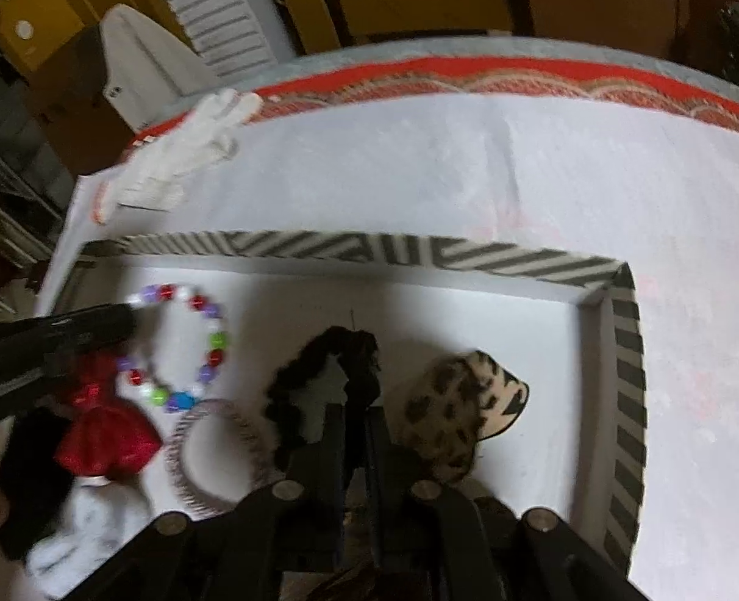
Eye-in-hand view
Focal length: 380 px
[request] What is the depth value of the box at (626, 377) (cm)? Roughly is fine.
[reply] 11 cm.
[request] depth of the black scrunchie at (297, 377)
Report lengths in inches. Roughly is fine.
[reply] 6 in.
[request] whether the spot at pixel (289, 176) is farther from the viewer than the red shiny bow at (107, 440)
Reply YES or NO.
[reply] YES.
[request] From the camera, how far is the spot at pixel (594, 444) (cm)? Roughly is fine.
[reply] 12 cm.
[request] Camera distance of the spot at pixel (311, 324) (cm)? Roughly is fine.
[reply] 18 cm.
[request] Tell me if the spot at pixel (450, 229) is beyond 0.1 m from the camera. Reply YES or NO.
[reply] YES.
